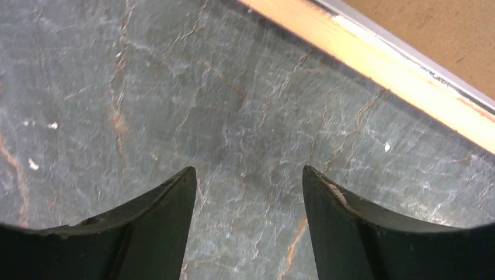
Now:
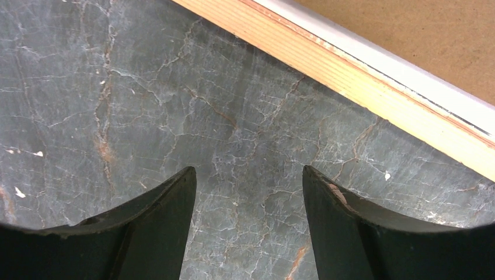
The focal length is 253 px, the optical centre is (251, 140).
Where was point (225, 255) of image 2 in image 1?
[232, 226]
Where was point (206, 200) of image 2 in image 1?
[215, 172]
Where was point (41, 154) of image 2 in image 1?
[55, 126]
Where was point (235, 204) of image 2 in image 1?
[243, 175]
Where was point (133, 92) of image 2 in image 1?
[148, 64]
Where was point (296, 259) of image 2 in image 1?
[299, 229]
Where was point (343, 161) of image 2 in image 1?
[346, 133]
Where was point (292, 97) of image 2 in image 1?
[300, 70]
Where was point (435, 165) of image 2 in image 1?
[432, 137]
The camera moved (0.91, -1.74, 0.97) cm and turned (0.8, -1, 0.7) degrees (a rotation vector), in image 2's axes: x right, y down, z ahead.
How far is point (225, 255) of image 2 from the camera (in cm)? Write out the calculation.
In image 1: (232, 226)
Lens distortion: small
Corrected for the turn = (232, 226) rotated by (-0.8, 1, -0.7) degrees = (237, 230)
Parallax in y = 230 - 255 = -25 px
Pixels from centre = 230 - 140 = 90 px
Depth = (focal length * move down - pixels from centre * move ahead) / parallax = (253 * (-1.74) - 90 * 0.97) / (-25) = (-440.22 - 87.3) / (-25) = -527.52 / (-25) = 21.1 cm
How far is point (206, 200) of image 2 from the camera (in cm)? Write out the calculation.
In image 1: (215, 172)
Lens distortion: small
Corrected for the turn = (215, 172) rotated by (-0.8, 1, -0.7) degrees = (220, 176)
Parallax in y = 176 - 200 = -24 px
Pixels from centre = 176 - 140 = 36 px
Depth = (focal length * move down - pixels from centre * move ahead) / parallax = (253 * (-1.74) - 36 * 0.97) / (-24) = (-440.22 - 34.92) / (-24) = -475.14 / (-24) = 19.8 cm
